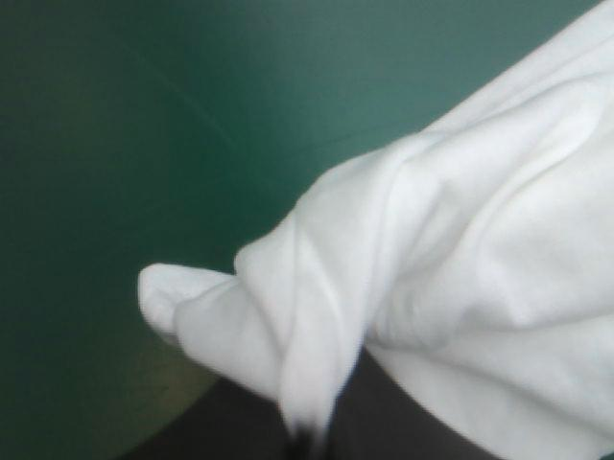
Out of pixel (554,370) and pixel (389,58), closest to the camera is pixel (554,370).
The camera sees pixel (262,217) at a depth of 18.0 cm.
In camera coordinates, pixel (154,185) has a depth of 18.6 cm.
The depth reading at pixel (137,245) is 18.5 cm.
